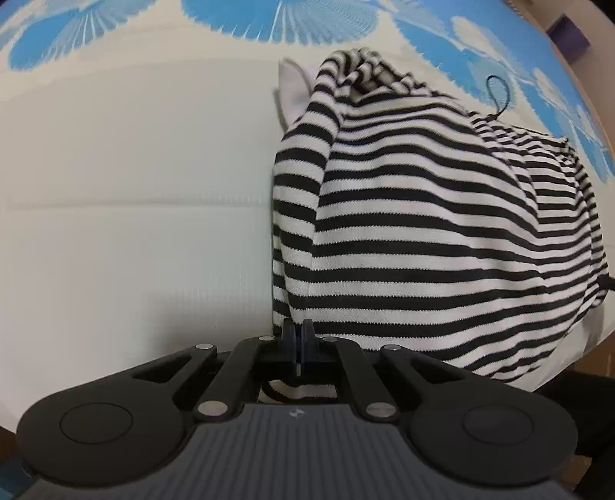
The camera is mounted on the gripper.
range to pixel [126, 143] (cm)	17.2
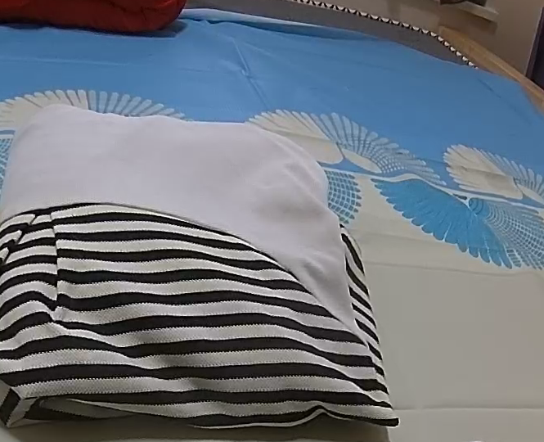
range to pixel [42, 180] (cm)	38.8
